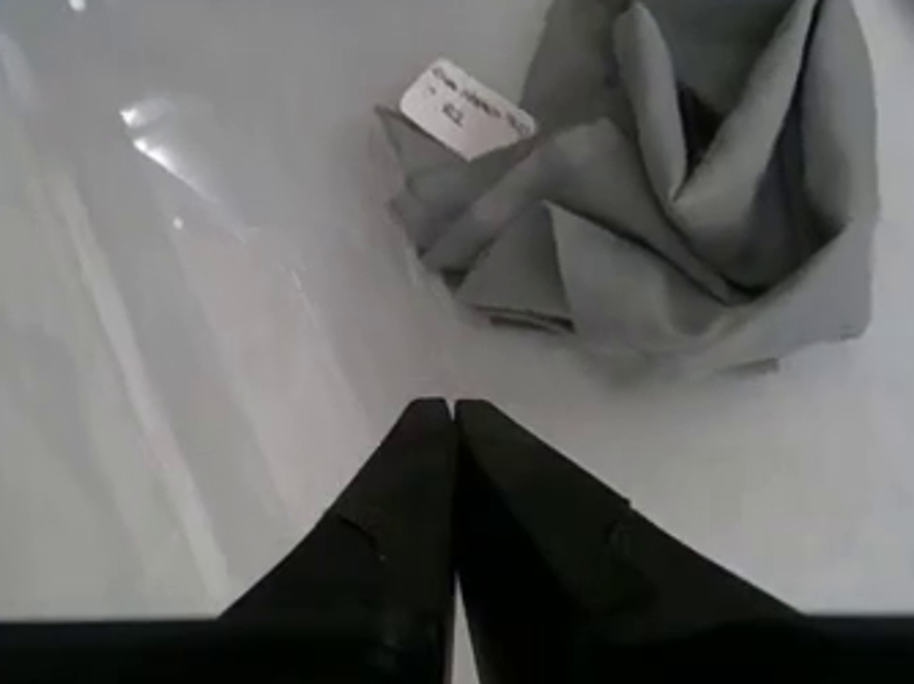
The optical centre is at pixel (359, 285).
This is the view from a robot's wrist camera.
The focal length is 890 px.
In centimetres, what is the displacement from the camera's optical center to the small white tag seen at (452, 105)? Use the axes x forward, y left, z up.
(35.8, -3.1, 7.2)
